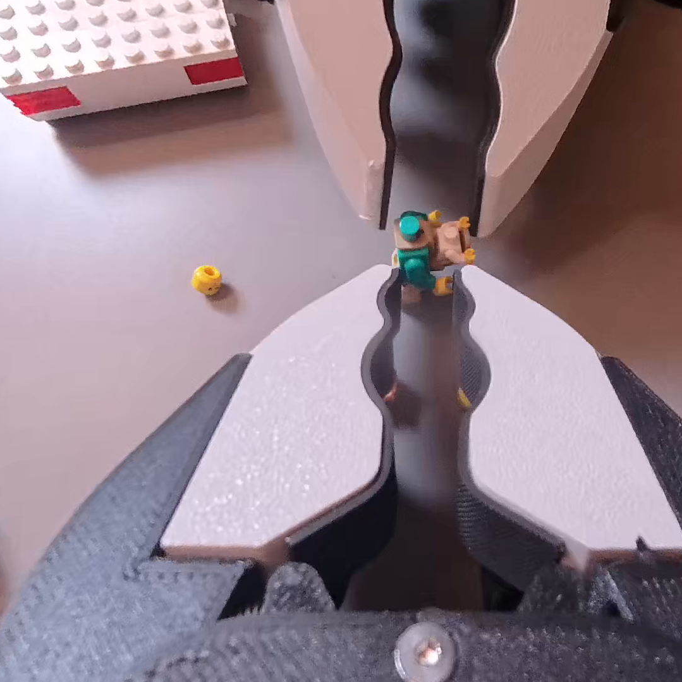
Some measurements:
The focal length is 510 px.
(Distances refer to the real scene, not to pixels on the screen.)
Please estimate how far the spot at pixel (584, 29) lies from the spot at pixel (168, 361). 13.5 cm
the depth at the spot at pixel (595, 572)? 6.0 cm
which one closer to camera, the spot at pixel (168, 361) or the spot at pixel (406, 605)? the spot at pixel (406, 605)
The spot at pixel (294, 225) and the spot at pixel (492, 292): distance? 7.7 cm
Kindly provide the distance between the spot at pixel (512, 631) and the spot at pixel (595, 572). 1.6 cm
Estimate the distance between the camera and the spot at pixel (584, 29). 9.9 cm
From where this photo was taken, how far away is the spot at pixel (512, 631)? 5.2 cm
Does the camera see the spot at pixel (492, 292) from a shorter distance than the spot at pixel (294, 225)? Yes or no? yes
